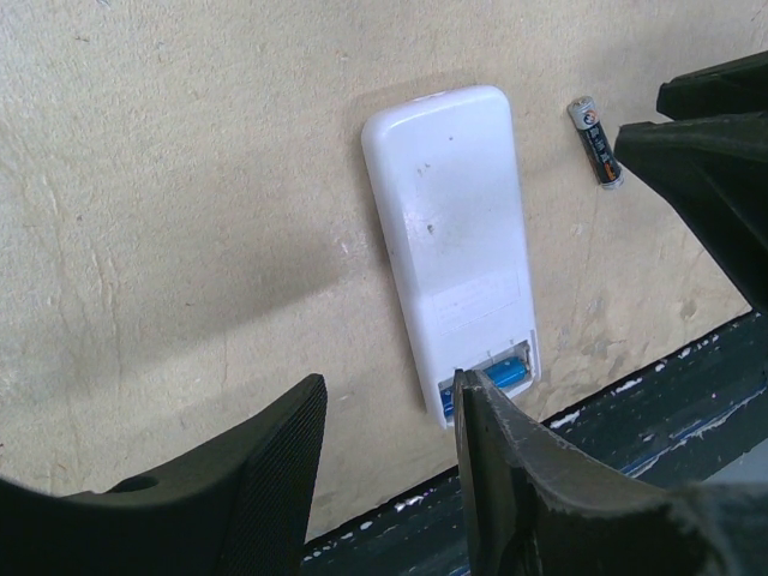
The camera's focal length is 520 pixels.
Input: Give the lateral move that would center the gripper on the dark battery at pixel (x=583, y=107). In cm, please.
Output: My estimate is 7.4 centimeters right.
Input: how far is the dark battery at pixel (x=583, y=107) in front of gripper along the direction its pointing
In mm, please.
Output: Around 116 millimeters forward.
